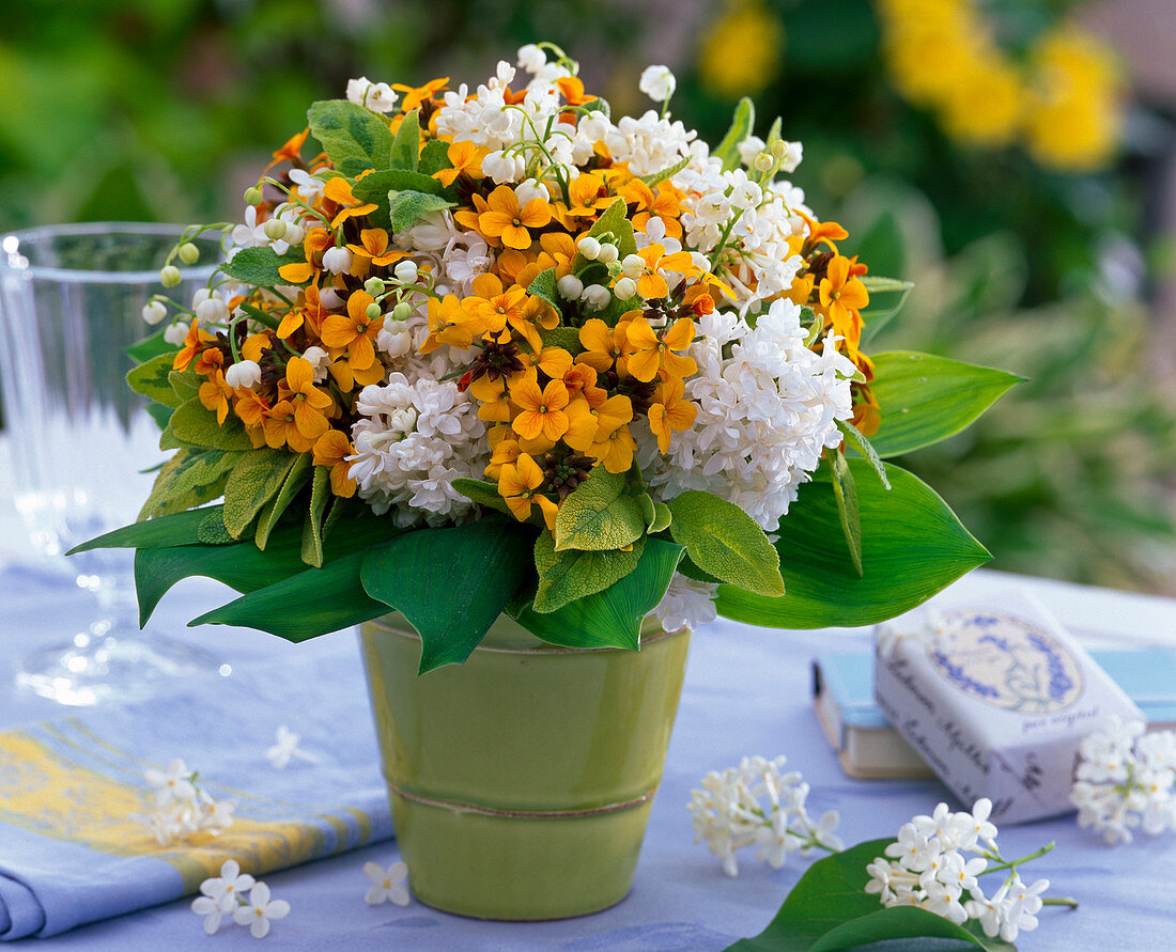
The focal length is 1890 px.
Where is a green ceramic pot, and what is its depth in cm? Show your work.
Position in the image: (522, 765)
Opposite edges: (388, 782), (666, 747)
Apparent size = sqrt((666 - 388)^2 + (782 - 747)^2) = 280 px
Actual size ≈ 9.6 cm
Depth = focal length * actual size / apparent size = 1890 * 9.6 / 280 = 64.8 cm
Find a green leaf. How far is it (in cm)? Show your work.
Position in the image: (888, 556)
Opposite edges: (718, 608), (959, 520)
Apparent size = sqrt((959 - 718)^2 + (608 - 520)^2) = 257 px
Actual size ≈ 8.6 cm
Depth = focal length * actual size / apparent size = 1890 * 8.6 / 257 = 63.2 cm
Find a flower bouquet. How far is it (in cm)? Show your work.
Position in the image: (541, 446)
Opposite edges: (202, 227), (866, 622)
Apparent size = sqrt((866 - 202)^2 + (622 - 227)^2) = 773 px
Actual size ≈ 24.8 cm
Depth = focal length * actual size / apparent size = 1890 * 24.8 / 773 = 60.6 cm
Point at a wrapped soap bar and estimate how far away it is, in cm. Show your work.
Position in the image: (994, 700)
Opposite edges: (879, 626), (1073, 753)
Apparent size = sqrt((1073 - 879)^2 + (753 - 626)^2) = 232 px
Actual size ≈ 9.1 cm
Depth = focal length * actual size / apparent size = 1890 * 9.1 / 232 = 74.1 cm
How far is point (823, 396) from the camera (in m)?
0.579
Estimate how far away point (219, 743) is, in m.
0.789
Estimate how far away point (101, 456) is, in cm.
83.0
